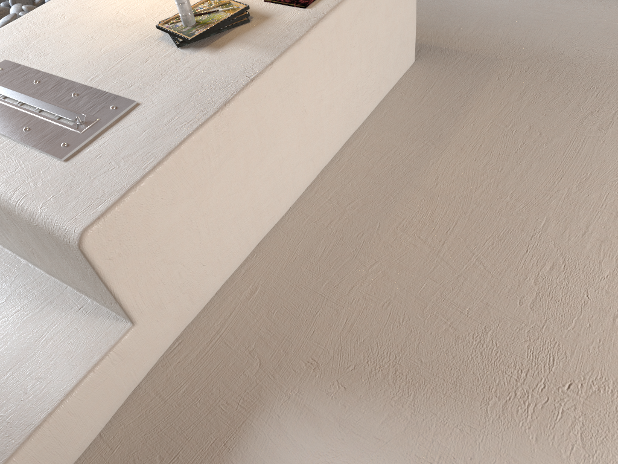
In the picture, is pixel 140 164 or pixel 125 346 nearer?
pixel 140 164

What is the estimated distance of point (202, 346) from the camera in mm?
1720

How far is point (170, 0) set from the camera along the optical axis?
2.15m

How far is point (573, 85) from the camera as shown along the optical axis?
7.70ft

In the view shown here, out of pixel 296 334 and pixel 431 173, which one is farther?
pixel 431 173

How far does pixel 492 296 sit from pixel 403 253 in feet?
1.08

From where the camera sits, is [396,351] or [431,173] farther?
[431,173]

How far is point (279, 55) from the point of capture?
1734 mm

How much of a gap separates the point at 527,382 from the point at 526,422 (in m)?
0.12

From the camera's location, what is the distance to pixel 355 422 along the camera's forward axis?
149 cm

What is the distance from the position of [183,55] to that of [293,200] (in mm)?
656

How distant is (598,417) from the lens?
140cm

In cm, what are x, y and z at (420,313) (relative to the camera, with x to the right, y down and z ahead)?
(35, 26, 169)

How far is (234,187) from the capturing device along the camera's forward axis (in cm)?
175

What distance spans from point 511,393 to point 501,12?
216 cm

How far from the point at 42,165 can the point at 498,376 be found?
4.67 feet

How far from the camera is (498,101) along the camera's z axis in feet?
7.70

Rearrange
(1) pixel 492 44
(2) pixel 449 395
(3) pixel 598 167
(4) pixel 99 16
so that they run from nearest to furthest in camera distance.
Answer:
(2) pixel 449 395, (3) pixel 598 167, (4) pixel 99 16, (1) pixel 492 44

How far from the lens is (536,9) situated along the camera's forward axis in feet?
9.25

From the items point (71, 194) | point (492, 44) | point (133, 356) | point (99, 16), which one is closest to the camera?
point (71, 194)

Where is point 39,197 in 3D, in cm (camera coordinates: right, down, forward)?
(-71, -9, 142)

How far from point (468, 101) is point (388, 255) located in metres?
0.94

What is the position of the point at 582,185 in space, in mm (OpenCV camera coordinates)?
(997, -167, 1953)
